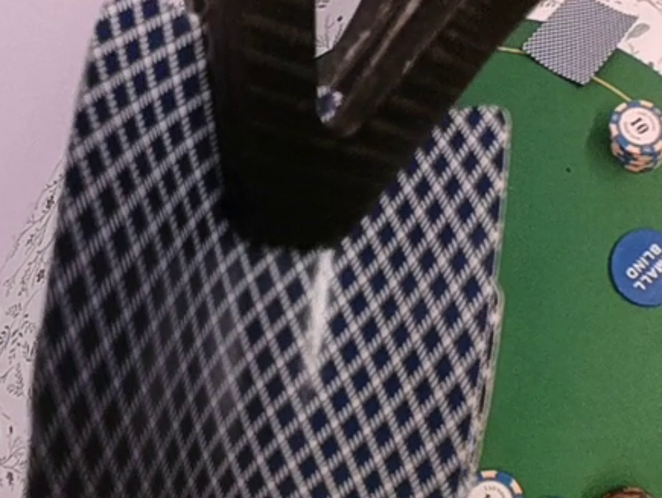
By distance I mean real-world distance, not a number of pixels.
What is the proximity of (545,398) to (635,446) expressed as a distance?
0.063 metres

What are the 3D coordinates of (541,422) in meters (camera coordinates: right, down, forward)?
(0.124, 0.102, 0.277)

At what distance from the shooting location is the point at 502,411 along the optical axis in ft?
0.948

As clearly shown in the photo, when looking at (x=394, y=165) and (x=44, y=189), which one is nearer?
(x=394, y=165)

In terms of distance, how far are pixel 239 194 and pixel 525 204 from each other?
304 millimetres

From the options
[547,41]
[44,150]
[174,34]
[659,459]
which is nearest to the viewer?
[174,34]

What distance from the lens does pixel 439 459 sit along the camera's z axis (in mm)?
53

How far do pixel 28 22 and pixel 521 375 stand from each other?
0.577 metres

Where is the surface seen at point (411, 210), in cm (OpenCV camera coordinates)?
(1.1, -0.5, 6.7)

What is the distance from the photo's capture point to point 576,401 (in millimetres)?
274

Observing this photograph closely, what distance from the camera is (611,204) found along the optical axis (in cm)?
30.3

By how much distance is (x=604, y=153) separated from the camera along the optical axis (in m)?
0.315

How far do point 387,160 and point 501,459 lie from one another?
27.3 cm

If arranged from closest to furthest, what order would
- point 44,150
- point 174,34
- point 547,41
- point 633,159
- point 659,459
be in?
point 174,34 < point 659,459 < point 633,159 < point 547,41 < point 44,150

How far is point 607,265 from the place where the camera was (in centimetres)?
29.1

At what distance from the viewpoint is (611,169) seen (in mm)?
310

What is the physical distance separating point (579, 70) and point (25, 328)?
572mm

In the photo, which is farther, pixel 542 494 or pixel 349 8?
pixel 349 8

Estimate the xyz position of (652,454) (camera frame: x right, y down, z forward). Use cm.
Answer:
(18.5, 11.8, 24.4)

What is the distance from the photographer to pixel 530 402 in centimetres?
28.4

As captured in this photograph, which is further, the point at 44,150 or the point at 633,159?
the point at 44,150

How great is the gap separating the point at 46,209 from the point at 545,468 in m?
0.556

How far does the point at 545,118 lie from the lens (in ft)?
1.117
